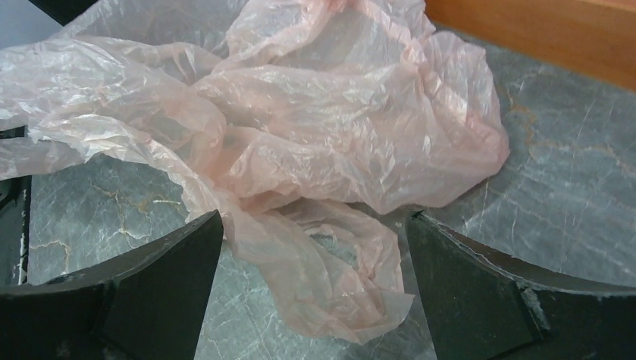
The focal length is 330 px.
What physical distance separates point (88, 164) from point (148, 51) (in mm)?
208

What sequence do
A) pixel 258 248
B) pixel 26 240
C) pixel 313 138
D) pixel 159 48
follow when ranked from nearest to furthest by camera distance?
pixel 258 248 < pixel 313 138 < pixel 159 48 < pixel 26 240

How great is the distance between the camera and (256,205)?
185 millimetres

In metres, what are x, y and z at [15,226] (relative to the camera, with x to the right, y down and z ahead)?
(-0.329, 0.050, 0.352)

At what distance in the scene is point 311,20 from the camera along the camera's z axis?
8.65 inches

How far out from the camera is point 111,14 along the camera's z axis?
0.24 meters

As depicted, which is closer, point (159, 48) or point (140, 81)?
point (140, 81)

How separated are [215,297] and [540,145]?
0.23m

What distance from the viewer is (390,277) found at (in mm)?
181

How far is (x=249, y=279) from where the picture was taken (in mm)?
218

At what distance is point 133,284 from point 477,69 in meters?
0.19

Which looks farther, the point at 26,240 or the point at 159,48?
the point at 26,240

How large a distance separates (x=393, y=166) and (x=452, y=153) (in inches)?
1.28

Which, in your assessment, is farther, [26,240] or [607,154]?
[26,240]

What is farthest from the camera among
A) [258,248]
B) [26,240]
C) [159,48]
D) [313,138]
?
[26,240]

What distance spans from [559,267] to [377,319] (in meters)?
0.09

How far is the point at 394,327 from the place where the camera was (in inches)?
6.61

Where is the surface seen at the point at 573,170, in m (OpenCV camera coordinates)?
(0.138, -0.005, 0.176)

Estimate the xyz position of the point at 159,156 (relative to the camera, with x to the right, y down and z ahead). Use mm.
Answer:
(-79, -12, 162)

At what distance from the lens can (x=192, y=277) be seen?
0.11m

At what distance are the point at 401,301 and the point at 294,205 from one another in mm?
87

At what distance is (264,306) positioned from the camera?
0.21m

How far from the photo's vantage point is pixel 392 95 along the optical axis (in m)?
0.17
